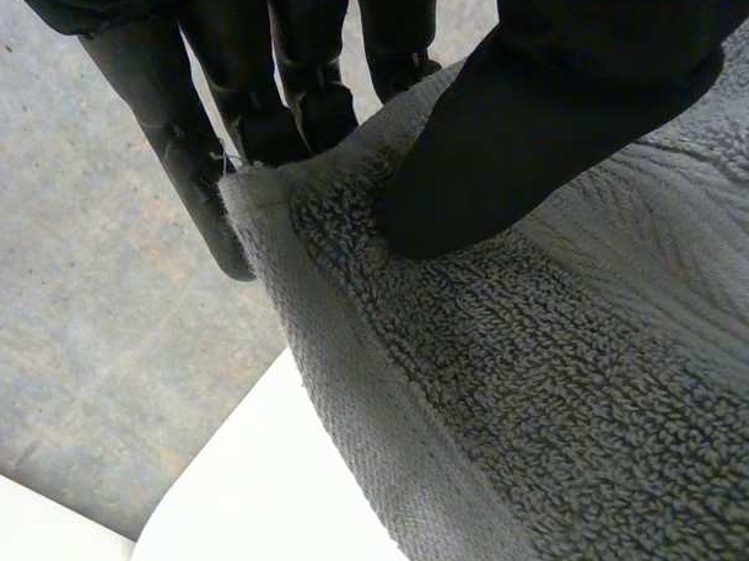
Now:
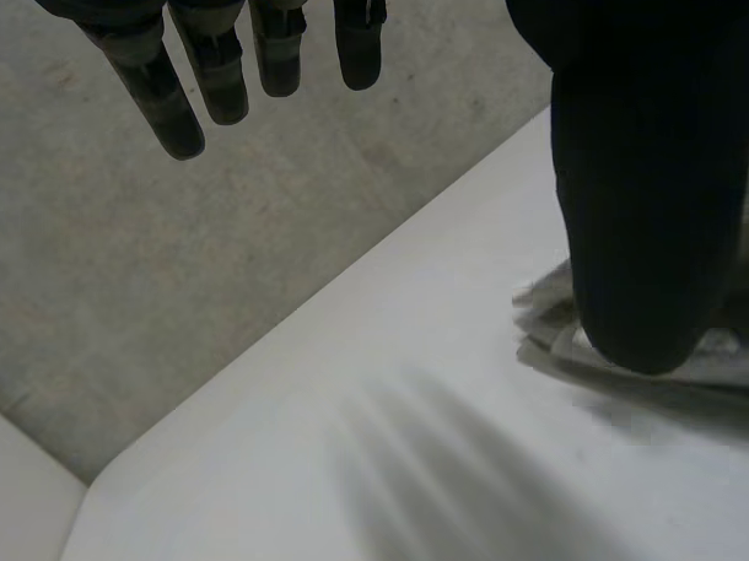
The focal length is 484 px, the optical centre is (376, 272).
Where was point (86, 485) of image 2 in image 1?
[133, 540]
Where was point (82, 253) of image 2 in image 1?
[59, 253]
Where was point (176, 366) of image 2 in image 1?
[210, 374]
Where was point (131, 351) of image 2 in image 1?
[151, 366]
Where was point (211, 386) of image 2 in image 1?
[259, 390]
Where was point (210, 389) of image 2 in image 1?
[258, 395]
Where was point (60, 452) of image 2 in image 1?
[93, 505]
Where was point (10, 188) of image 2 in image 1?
out of view
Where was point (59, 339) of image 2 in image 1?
[57, 368]
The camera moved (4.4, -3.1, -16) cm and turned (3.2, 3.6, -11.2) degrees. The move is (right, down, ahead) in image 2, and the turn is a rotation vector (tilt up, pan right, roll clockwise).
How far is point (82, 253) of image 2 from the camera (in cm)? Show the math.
In image 1: (59, 253)
Lens distortion: small
Corrected for the turn = (59, 253) rotated by (-3.2, -3.6, 11.2) degrees = (23, 213)
Disparity in x = 23 − 82 = -59 px
Pixels from centre = 23 − 376 = -353 px
Depth = (focal length × move right − pixels from centre × move ahead) ÷ disparity = (484 × 4.4 − (-353) × (-16)) ÷ (-59) = (2129.6 − 5648) ÷ (-59) = -3518.4 ÷ (-59) = 59.6 cm
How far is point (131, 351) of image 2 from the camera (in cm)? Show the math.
In image 1: (151, 366)
Lens distortion: small
Corrected for the turn = (151, 366) rotated by (-3.2, -3.6, 11.2) degrees = (93, 347)
Disparity in x = 93 − 131 = -38 px
Pixels from centre = 93 − 376 = -283 px
Depth = (focal length × move right − pixels from centre × move ahead) ÷ disparity = (484 × 4.4 − (-283) × (-16)) ÷ (-38) = (2129.6 − 4528) ÷ (-38) = -2398.4 ÷ (-38) = 63.1 cm
